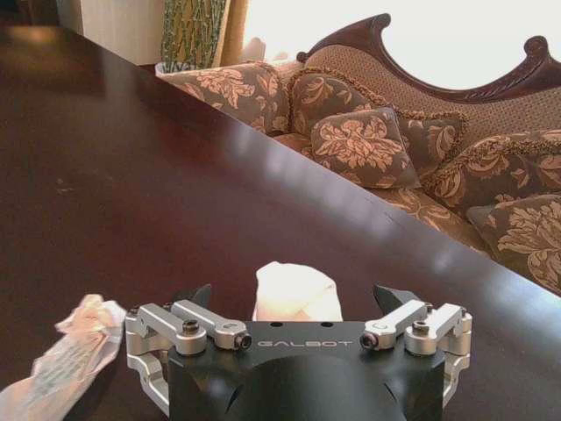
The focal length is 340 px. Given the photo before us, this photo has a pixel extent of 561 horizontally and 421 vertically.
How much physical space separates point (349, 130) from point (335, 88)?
23.2 centimetres

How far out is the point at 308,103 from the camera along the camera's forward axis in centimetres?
137.2

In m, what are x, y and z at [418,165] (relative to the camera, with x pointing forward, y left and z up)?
(1.252, -0.521, 0.173)

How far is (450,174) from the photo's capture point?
1182mm

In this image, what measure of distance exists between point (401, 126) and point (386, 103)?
0.433 feet

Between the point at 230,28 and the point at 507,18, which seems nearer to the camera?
the point at 507,18

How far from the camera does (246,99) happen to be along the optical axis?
4.064ft

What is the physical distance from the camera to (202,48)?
7.863 feet

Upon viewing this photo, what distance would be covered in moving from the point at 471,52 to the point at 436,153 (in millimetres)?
434

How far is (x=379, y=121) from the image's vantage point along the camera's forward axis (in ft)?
4.021

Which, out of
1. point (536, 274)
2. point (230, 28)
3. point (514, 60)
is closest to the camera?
point (536, 274)

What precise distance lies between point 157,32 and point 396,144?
214.4cm

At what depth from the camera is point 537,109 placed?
1.190 metres

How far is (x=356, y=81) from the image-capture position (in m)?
1.369

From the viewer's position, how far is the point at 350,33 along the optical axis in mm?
1472

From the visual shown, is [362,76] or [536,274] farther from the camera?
[362,76]

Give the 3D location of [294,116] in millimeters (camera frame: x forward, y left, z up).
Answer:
(1423, -74, 400)

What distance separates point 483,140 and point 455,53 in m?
0.420

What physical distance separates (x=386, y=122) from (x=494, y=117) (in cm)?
42.1

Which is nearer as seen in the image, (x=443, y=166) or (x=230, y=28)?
(x=443, y=166)

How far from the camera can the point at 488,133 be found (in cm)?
122.6

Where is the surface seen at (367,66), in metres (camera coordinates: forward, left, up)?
(1.452, -0.389, 0.623)

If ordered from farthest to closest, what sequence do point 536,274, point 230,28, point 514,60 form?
point 230,28 > point 514,60 > point 536,274
